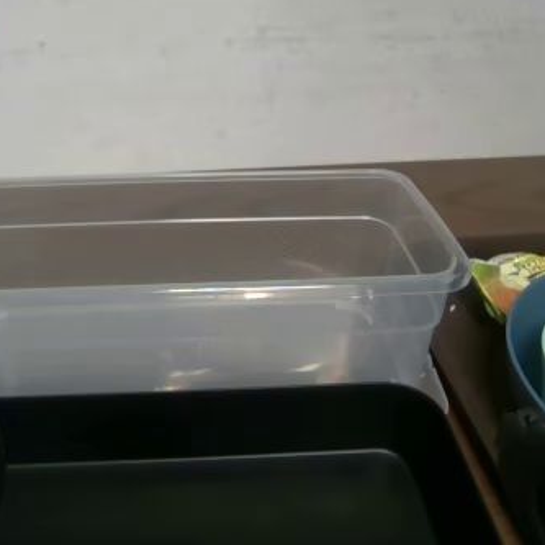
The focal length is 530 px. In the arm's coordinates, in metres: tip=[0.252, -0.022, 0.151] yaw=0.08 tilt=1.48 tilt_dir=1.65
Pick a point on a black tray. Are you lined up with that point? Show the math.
Black tray: at (213, 449)
Spot straight below the gripper: below the picture
Offset right in the picture ≈ -0.016 m
Offset up in the picture ≈ 0.120 m
Picture right, in the arm's axes = (cos(yaw), sin(yaw)) = (cos(0.08), sin(0.08)) = (0.997, 0.080)
Picture up, in the arm's axes = (-sin(yaw), cos(yaw)) = (-0.080, 0.997)
Move = offset right × picture right + offset up × picture up = -0.016 × (0.997, 0.080) + 0.120 × (-0.080, 0.997) = (-0.026, 0.118) m
Goal = tip + move = (0.252, -0.022) + (-0.026, 0.118) = (0.226, 0.096) m
Distance to move = √((-0.026)² + 0.118²) = 0.121 m
Lined up (within 0.02 m)? 0.121 ≥ 0.02, so no
